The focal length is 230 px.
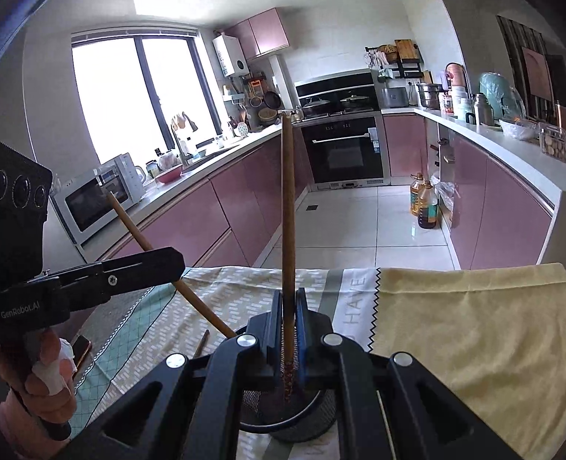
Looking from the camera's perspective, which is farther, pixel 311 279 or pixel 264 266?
pixel 264 266

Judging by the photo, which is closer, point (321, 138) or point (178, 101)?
point (178, 101)

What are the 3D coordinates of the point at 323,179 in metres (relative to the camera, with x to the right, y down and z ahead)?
(0.441, -0.562, 2.436)

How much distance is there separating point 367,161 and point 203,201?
1713mm

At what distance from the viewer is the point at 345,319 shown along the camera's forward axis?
0.821 ft

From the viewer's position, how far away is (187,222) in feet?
3.303

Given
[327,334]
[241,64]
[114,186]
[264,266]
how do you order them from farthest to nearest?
[241,64], [264,266], [114,186], [327,334]

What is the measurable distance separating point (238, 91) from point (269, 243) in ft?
5.956

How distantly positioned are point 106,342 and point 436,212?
184.5cm

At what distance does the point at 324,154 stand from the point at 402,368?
239.1 cm

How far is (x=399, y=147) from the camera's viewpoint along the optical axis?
6.264 feet

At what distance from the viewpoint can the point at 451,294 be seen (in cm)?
21.9

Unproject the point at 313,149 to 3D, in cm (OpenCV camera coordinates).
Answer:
(31.5, -84.7, 227.1)

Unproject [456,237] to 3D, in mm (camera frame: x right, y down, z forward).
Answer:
(984, 31, 1012)

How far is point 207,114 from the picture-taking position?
82.71 inches

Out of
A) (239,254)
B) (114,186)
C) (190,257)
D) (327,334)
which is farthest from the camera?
(239,254)

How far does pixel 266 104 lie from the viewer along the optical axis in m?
2.500

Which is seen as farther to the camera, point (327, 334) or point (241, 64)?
point (241, 64)

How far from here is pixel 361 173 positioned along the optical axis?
223.4 centimetres

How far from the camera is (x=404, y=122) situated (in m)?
1.744

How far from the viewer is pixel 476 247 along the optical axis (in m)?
0.705

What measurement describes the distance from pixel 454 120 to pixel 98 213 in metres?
1.730

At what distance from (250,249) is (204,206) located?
0.483m
